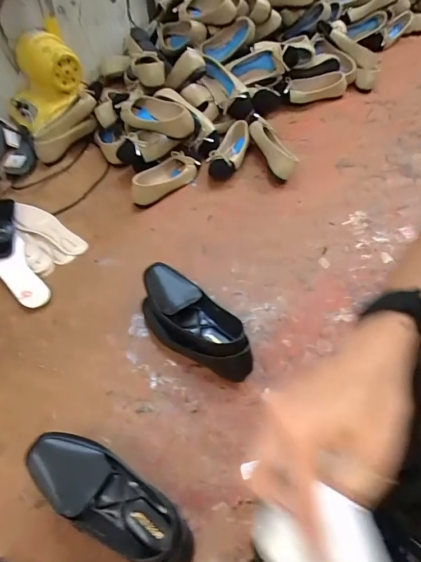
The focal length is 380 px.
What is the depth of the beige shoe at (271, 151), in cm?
95.8
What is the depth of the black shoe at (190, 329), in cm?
65.3
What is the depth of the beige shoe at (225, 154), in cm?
96.8
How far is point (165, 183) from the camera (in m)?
0.881
